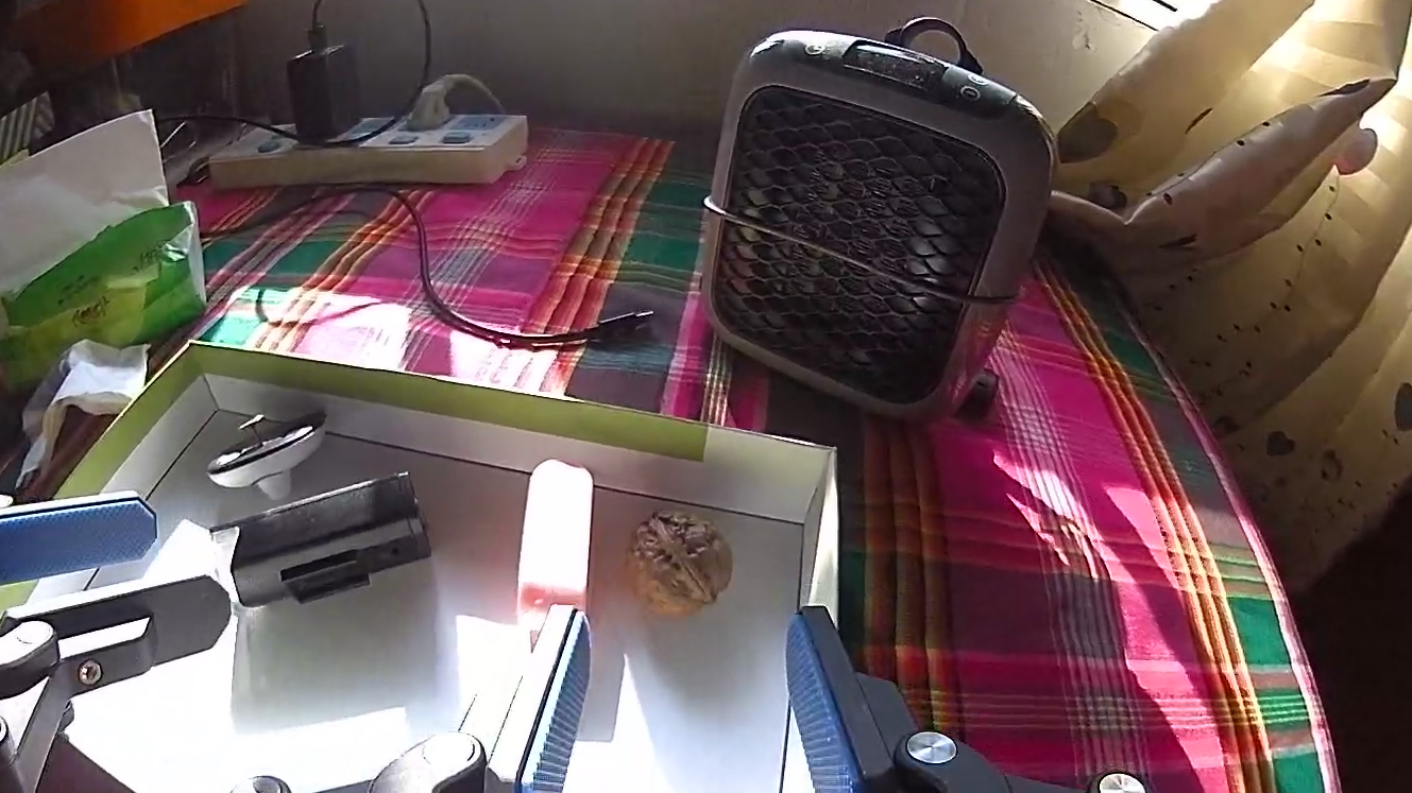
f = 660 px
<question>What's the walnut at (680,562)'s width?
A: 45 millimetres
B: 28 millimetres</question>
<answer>B</answer>
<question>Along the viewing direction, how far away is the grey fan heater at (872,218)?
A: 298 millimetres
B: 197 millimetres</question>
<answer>B</answer>
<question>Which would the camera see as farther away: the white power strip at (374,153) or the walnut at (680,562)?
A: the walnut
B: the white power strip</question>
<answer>B</answer>
